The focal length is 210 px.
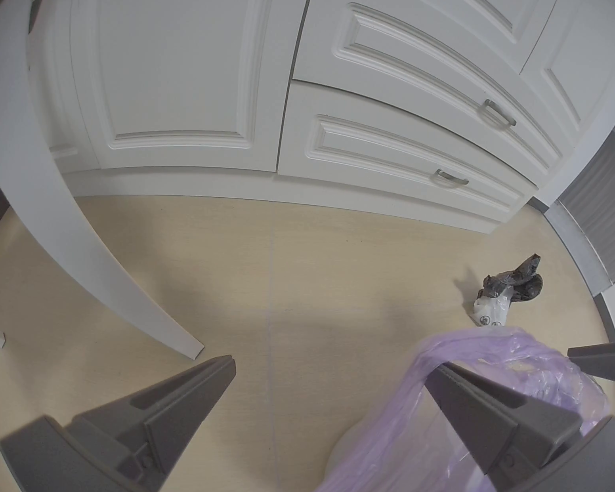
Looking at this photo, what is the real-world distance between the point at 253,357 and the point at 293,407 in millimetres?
91

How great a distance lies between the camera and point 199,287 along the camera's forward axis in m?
0.320

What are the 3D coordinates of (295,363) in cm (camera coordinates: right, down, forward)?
(-2.1, 17.2, 27.5)

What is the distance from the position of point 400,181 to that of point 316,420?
48.5 centimetres

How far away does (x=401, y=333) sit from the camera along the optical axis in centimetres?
33.0

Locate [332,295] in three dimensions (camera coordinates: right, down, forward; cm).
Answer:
(4.4, 8.8, 35.7)

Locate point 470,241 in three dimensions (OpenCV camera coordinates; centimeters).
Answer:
(54.1, -2.4, 56.2)

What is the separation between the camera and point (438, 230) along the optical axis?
549 millimetres

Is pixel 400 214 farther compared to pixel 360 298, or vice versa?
pixel 400 214

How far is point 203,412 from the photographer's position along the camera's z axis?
0.211 ft

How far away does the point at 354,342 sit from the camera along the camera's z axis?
30.9 centimetres

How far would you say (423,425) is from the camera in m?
0.225

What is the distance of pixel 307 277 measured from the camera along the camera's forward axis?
37.1cm

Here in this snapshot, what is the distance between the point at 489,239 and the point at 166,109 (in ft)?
3.309

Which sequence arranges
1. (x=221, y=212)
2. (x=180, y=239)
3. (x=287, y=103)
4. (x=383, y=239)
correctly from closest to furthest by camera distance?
(x=287, y=103) < (x=180, y=239) < (x=221, y=212) < (x=383, y=239)

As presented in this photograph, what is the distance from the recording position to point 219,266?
1.153 ft

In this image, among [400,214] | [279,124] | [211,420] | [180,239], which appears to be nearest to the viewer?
[211,420]

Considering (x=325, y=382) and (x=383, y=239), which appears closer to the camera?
(x=325, y=382)

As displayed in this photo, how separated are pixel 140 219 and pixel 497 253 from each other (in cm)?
106.4

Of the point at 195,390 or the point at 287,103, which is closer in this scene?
the point at 195,390

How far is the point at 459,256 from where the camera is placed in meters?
0.500

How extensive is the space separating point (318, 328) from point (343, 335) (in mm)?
44

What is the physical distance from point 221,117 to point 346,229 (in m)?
0.339
